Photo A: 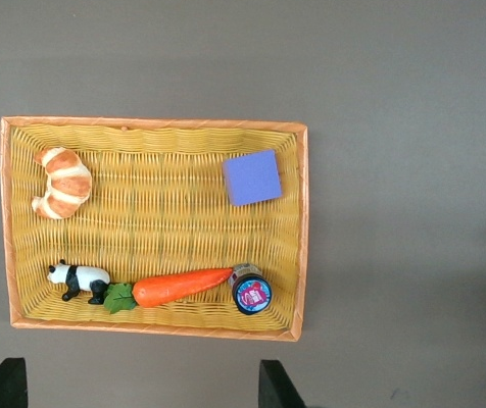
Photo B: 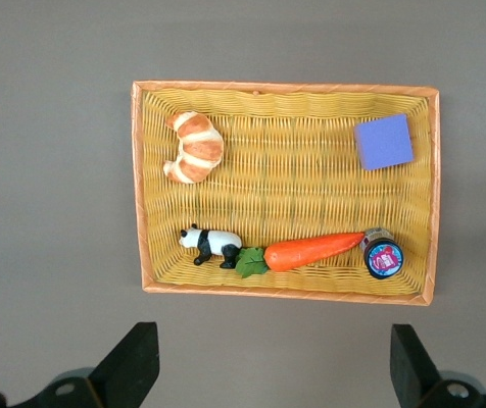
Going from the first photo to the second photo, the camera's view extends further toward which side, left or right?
left

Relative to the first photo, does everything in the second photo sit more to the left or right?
right

